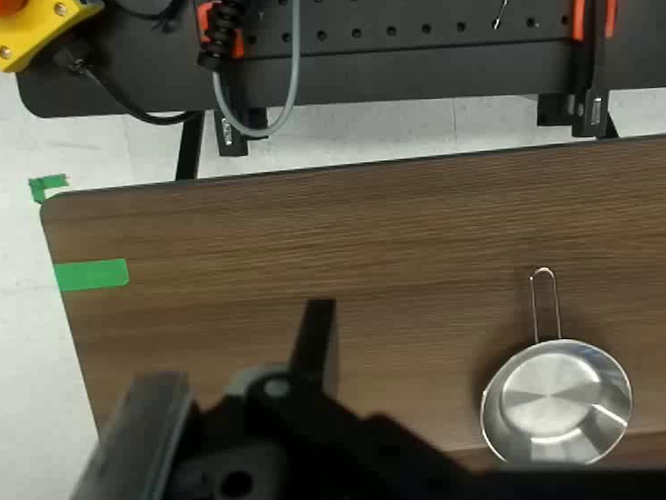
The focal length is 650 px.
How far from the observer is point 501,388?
58.4 centimetres

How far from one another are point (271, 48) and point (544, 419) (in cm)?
40.9

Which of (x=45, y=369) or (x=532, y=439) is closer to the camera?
(x=532, y=439)

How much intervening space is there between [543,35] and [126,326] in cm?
42.0

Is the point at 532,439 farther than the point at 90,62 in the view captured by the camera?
Yes

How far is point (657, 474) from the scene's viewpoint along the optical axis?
0.307 feet

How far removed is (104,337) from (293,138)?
67.6 centimetres

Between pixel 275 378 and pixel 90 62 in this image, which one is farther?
pixel 90 62

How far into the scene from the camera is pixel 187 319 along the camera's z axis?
1.917ft

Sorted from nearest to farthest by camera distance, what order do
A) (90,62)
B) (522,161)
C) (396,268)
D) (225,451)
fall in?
(225,451) < (90,62) < (522,161) < (396,268)

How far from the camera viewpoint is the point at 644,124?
117.1 centimetres

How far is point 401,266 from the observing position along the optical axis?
559 millimetres

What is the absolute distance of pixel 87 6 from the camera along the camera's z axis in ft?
1.453

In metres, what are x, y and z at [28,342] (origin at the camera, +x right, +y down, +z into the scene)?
(-0.616, 0.188, 1.400)

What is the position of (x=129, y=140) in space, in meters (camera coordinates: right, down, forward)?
(-0.368, -0.200, 1.236)

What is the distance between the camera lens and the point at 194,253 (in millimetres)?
564

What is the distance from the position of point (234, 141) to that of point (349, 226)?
124 mm

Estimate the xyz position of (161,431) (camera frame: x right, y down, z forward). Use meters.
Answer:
(-0.026, 0.028, 0.104)

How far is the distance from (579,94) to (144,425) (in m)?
0.429

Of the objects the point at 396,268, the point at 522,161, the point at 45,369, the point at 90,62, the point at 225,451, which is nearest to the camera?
the point at 225,451

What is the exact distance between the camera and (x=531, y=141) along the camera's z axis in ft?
3.858

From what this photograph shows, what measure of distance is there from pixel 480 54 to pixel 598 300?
24.3cm

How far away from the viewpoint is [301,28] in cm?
47.3
